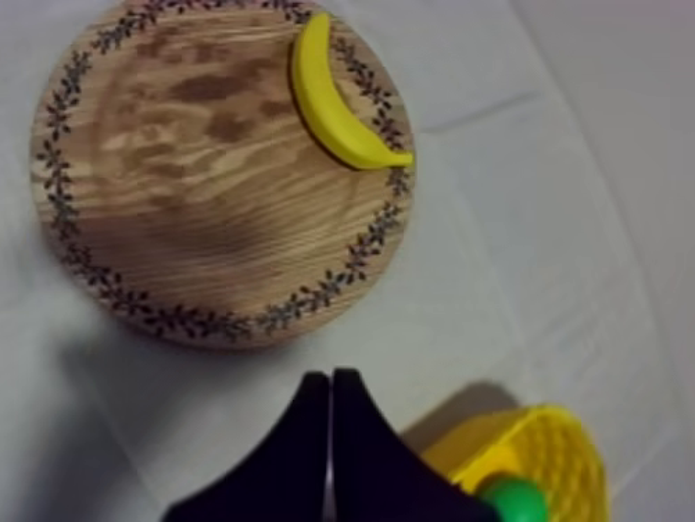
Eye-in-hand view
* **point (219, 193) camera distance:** 0.39 meters
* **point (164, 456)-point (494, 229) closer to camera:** point (164, 456)
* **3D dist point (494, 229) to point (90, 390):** 0.37 meters
